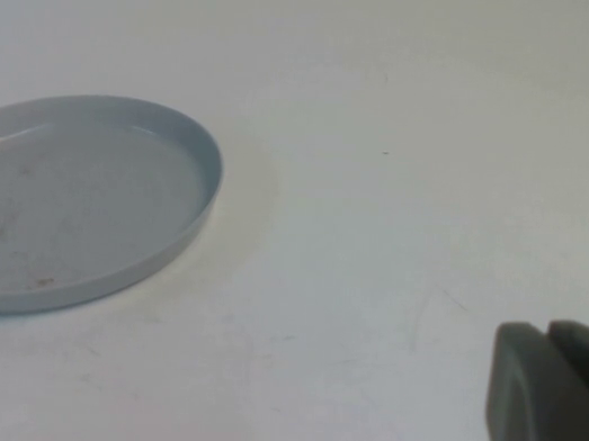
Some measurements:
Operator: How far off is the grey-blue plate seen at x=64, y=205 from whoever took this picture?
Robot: Estimated at 0.410 m.
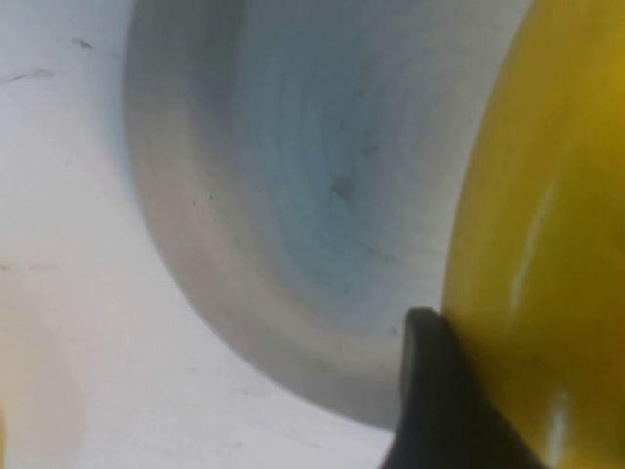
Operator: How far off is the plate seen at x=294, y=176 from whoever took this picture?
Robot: Estimated at 0.198 m.
